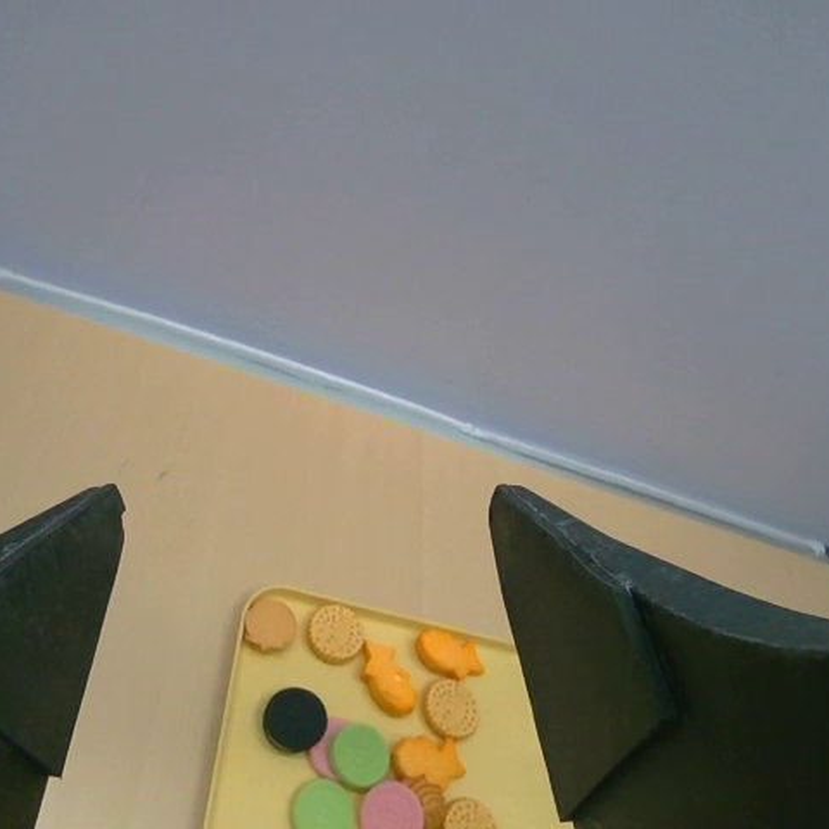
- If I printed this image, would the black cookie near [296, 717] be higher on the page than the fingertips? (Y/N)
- N.
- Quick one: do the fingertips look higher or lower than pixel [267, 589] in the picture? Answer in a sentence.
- The fingertips are higher in the picture.
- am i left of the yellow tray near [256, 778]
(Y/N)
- N
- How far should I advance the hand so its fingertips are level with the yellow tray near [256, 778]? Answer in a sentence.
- The yellow tray near [256, 778] lies ahead of the gripper tips, along the gripper axis, by 2.2 cm.
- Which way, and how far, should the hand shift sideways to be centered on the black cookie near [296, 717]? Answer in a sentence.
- The side offset from the fingertips to the black cookie near [296, 717] works out to 2.1 cm to the left.
